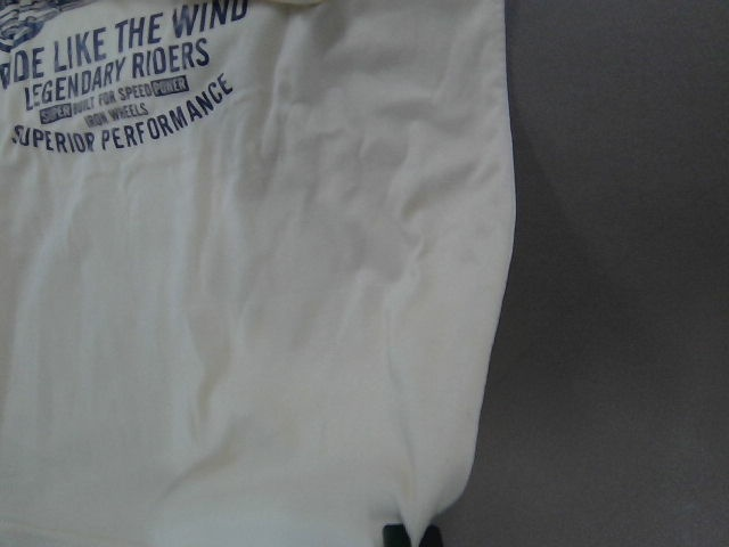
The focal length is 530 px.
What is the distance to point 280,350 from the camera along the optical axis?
0.820ft

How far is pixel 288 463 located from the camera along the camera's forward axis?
252 millimetres

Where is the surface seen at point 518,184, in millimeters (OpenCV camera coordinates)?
(64, -37, 219)

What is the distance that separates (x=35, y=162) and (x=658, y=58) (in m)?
0.298

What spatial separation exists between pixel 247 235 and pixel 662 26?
192 millimetres

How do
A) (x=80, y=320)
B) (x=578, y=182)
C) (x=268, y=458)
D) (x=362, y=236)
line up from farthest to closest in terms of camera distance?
(x=80, y=320) > (x=268, y=458) > (x=362, y=236) > (x=578, y=182)

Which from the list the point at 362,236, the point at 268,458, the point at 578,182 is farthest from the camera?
the point at 268,458

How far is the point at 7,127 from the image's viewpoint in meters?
0.281

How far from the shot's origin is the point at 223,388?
0.259 meters

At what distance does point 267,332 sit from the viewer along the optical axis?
25.1cm

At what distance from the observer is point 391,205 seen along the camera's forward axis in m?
0.231

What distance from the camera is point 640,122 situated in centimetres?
20.5

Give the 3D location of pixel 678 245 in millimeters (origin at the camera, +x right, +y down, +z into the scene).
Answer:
(122, -10, 206)

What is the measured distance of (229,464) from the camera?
26.3 cm

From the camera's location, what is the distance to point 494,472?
23.4cm

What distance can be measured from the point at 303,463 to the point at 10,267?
0.195 m

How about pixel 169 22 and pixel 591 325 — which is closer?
pixel 591 325

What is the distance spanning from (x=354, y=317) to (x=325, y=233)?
0.134ft

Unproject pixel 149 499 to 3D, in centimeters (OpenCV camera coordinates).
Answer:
(-11.4, 12.1, 27.9)

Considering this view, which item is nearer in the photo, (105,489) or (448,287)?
(448,287)

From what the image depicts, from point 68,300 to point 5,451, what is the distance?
0.344 feet

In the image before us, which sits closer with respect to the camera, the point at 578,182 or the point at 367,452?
the point at 578,182

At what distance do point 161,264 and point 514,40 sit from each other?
19.3 cm
